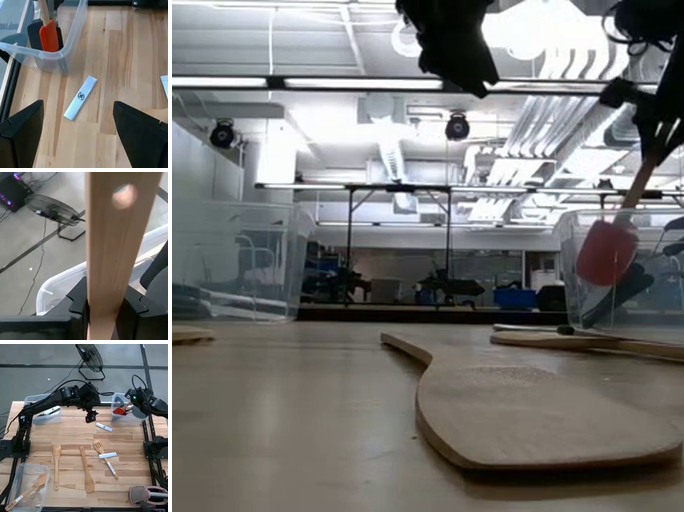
Prompt: fingertips to the black spatula at (x=35, y=33), forward component along the tool axis only (centimeters)? Round it. Answer in JSON.
Response: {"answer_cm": 29}

Prompt: Estimate the camera's range to the white sleeve at (x=79, y=96). (in centimeters) Round it. Answer in JSON.
Response: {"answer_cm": 39}

Prompt: how far left-right is the black spatula at (x=35, y=33) relative to the hand
(in centimeters) Round it. Answer in JSON. Positive means right.
Response: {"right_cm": -8}

